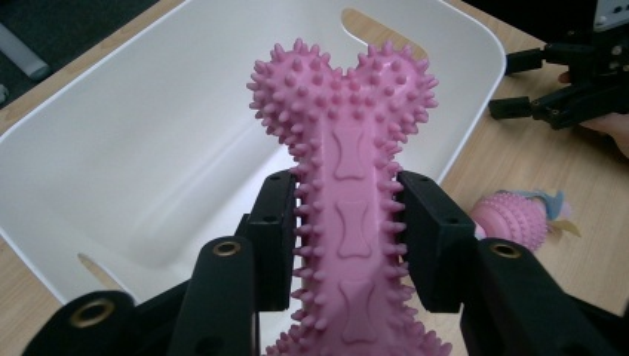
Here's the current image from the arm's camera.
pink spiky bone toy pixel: 349,171
